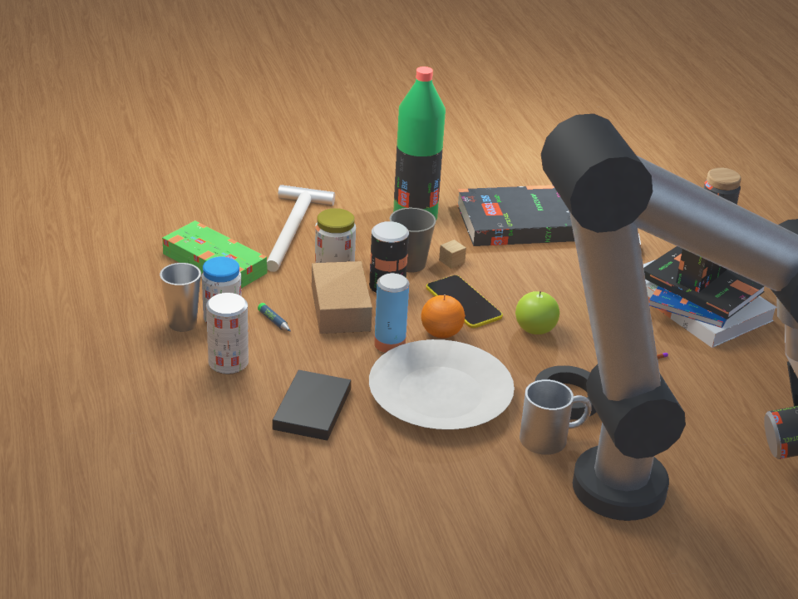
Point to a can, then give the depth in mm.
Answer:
(227, 333), 2189 mm

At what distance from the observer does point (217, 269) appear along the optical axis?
2.297 metres

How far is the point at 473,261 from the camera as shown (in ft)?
8.401

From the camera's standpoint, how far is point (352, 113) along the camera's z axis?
3.042 meters

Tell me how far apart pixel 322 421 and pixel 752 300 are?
2.705 feet

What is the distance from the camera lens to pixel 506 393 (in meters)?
2.202

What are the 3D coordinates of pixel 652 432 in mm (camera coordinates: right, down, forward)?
(357, 186, 1919)

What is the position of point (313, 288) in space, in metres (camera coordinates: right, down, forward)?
(-0.151, -0.020, 2.418)

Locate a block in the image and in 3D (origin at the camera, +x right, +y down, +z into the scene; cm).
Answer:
(452,254), at (9.9, -8.4, 251.9)

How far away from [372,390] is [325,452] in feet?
0.488

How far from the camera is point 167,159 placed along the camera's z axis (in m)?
2.828

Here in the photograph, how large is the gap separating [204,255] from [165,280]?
20.0cm

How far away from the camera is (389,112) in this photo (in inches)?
120.23

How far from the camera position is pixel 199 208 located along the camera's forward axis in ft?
8.766

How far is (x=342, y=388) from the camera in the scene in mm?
2192

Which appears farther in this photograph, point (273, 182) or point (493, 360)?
point (273, 182)

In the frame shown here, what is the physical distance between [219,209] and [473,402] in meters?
0.747

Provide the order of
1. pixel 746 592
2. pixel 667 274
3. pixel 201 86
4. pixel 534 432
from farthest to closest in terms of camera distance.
pixel 201 86 > pixel 667 274 > pixel 534 432 > pixel 746 592

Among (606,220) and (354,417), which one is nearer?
(606,220)
